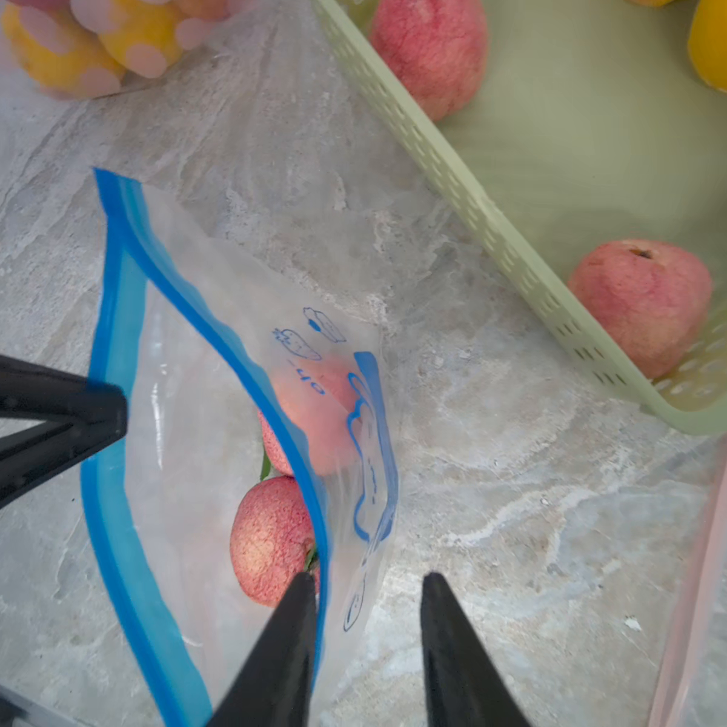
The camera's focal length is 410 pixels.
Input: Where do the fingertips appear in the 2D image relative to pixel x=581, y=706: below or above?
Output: above
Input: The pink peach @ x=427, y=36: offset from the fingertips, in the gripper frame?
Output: right by 2.7cm, up by 13.5cm, forward by 19.8cm
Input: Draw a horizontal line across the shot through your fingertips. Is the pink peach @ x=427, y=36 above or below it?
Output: above
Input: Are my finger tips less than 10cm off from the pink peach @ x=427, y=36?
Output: no
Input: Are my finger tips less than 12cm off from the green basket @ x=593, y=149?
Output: no
